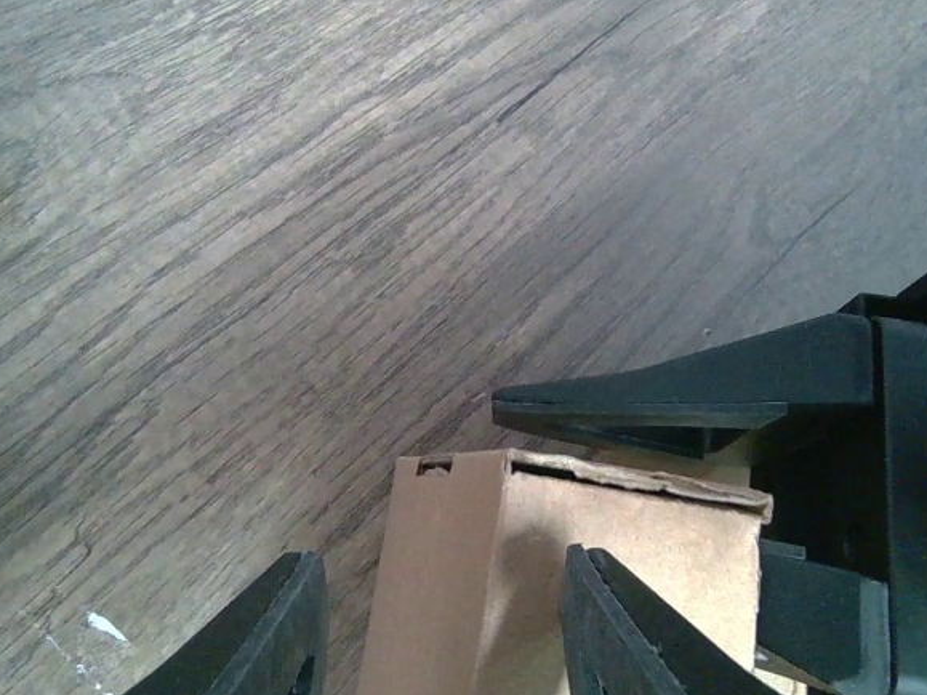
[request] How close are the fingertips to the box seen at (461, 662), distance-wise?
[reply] About 1.7 centimetres.
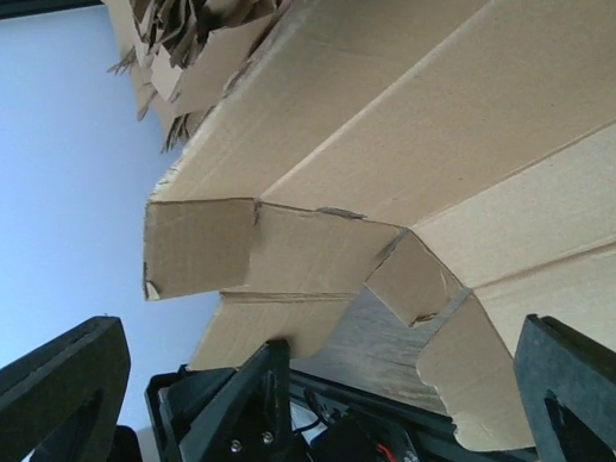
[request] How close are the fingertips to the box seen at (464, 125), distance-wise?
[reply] About 10.7 centimetres.
